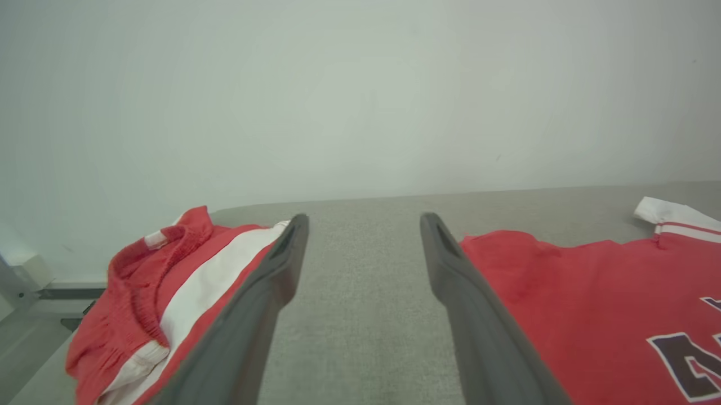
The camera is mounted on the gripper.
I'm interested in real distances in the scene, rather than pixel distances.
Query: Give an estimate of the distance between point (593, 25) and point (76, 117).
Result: ~39.2 inches
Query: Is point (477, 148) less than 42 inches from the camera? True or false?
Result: True
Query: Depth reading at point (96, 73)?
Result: ~18.5 inches
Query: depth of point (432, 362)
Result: ~7.6 inches
